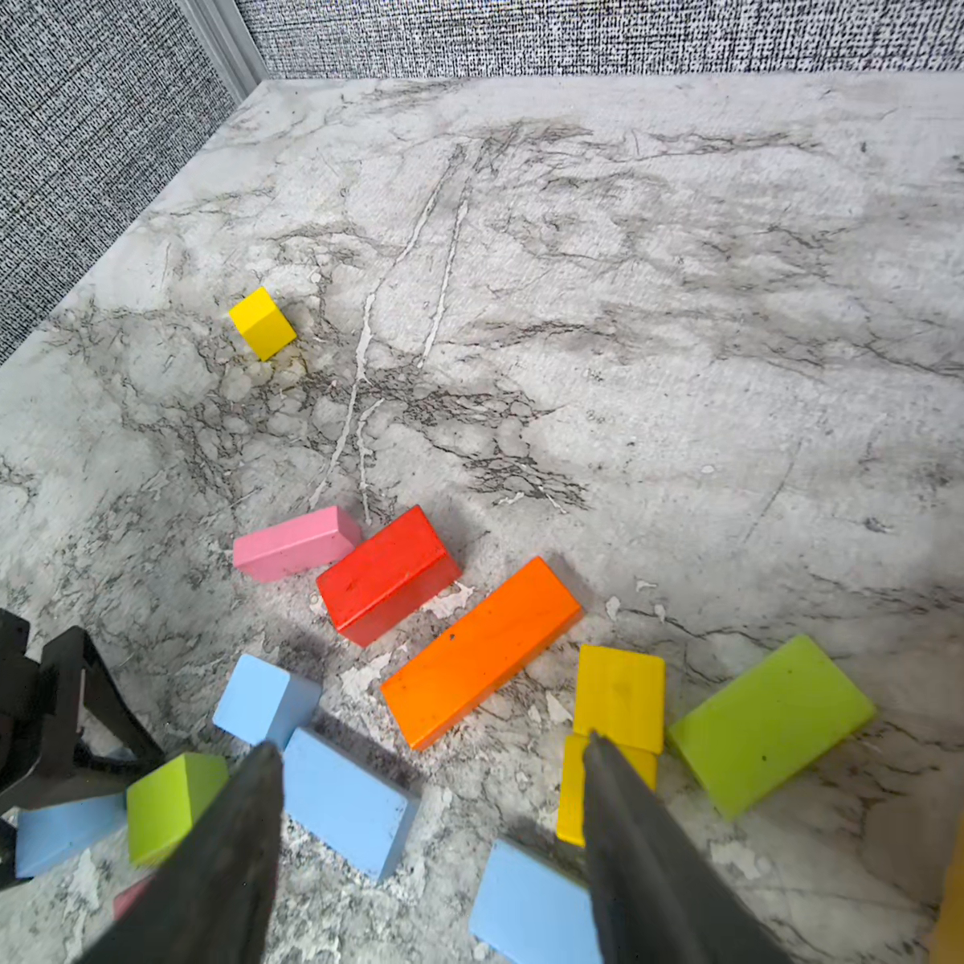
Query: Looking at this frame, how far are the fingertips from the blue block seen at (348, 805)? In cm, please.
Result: 15 centimeters from the fingertips.
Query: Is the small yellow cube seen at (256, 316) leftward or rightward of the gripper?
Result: Left.
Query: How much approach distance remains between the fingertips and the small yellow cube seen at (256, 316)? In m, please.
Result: The small yellow cube seen at (256, 316) is 0.32 meters ahead.
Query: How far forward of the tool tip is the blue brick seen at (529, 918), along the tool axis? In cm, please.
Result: Roughly 4 centimeters ahead of the tips.
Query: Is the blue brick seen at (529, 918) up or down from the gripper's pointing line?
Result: For pointing at the blue brick seen at (529, 918), the required vertical shift in the gripper's frame is down.
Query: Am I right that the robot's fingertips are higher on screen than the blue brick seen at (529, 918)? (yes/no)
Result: Yes.
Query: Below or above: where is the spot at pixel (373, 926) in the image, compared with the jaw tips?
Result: The spot at pixel (373, 926) appears below the jaw tips in the image.
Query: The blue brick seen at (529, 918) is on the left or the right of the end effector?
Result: For the blue brick seen at (529, 918), it's right.
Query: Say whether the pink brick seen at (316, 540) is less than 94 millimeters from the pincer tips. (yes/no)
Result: no
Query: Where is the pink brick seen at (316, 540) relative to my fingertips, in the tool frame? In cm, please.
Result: The hand-frame displacement from the fingertips to the pink brick seen at (316, 540) is 6 centimeters left, 7 centimeters down and 17 centimeters forward.
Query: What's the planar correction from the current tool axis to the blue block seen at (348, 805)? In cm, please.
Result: Aligning the claw with the blue block seen at (348, 805) in the tool frame takes 4 centimeters left and 13 centimeters down.
